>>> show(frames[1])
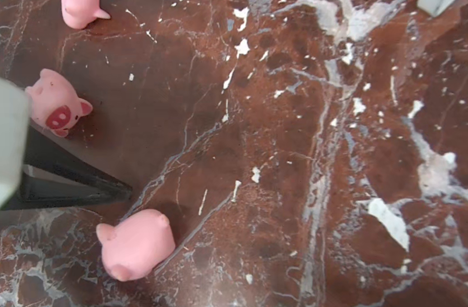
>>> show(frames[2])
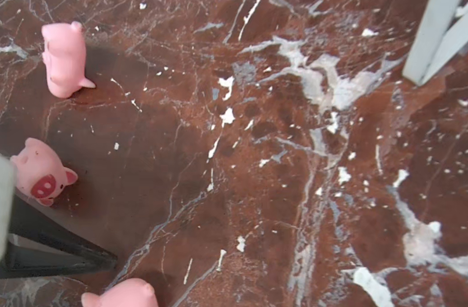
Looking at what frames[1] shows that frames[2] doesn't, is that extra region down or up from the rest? down
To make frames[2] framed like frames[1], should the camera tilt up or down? down
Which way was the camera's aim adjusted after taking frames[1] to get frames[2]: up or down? up
